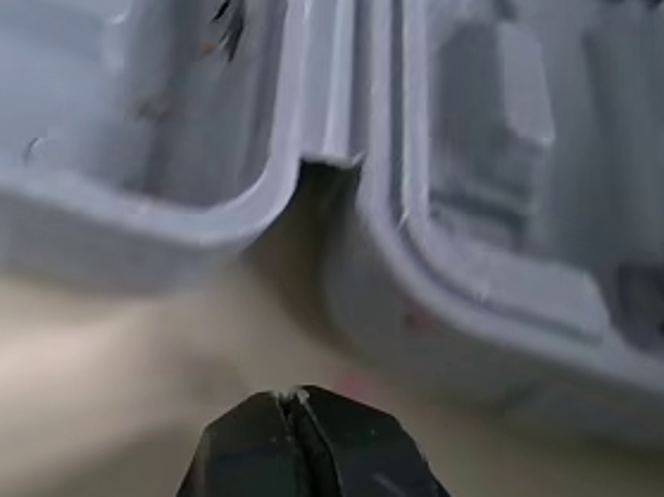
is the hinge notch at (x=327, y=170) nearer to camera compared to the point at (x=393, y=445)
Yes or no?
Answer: No
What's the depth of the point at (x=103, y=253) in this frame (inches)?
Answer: 3.6 inches
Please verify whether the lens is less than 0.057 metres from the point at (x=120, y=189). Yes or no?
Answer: No
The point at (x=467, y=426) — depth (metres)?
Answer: 0.117 metres
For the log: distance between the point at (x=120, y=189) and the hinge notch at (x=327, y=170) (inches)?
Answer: 1.0 inches
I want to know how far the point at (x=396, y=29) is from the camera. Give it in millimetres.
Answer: 123 millimetres
